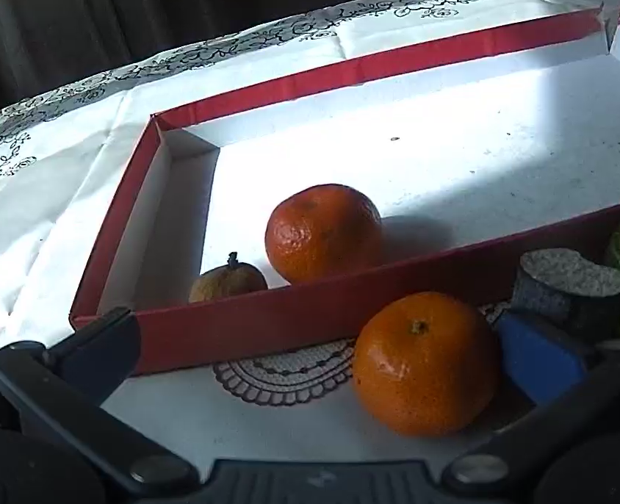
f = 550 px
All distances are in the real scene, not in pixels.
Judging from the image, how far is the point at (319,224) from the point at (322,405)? Roughly 6.5 cm.
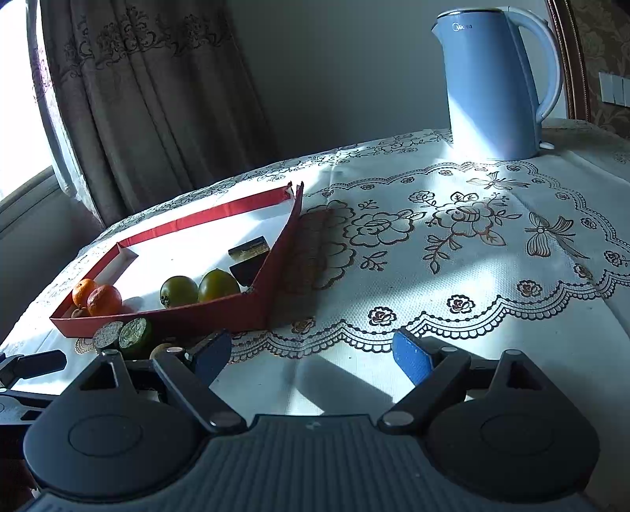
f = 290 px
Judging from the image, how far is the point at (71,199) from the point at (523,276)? Roughly 111.0 cm.
